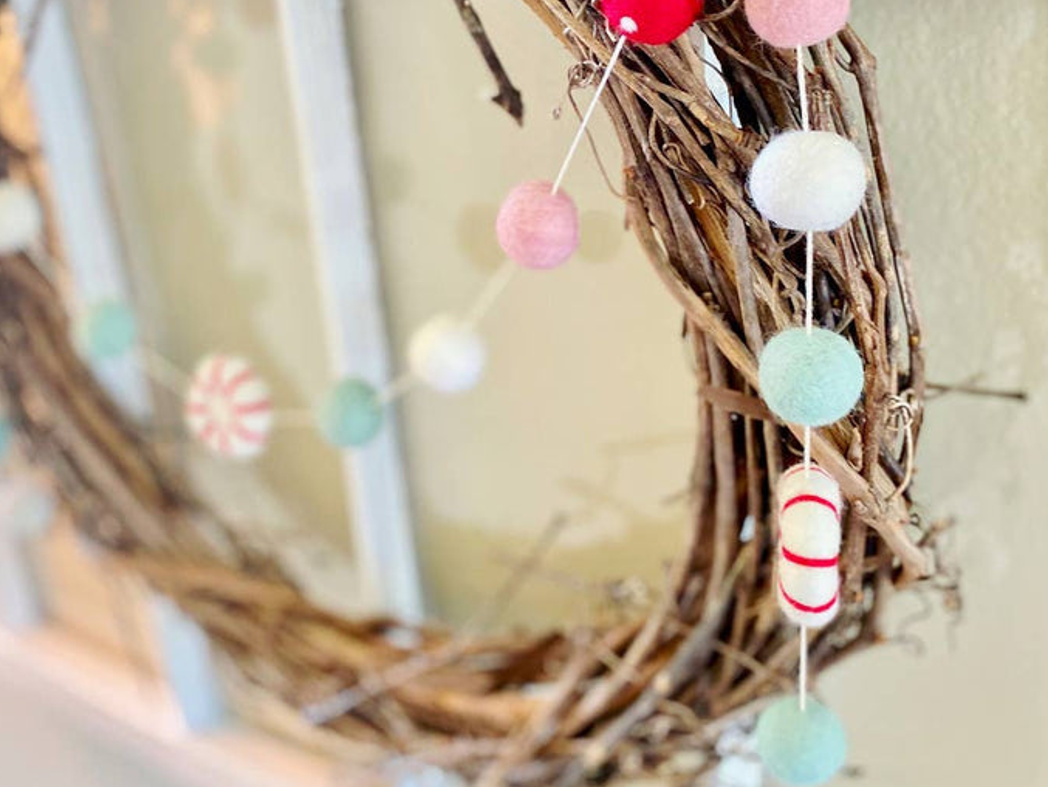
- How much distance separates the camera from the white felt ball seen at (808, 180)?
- 430 millimetres.
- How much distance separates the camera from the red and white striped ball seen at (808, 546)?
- 465 millimetres.
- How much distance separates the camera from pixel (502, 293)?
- 632 millimetres.
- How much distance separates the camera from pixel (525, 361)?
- 642 millimetres.
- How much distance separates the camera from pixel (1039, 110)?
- 498 millimetres.
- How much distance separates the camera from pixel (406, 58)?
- 614 millimetres.
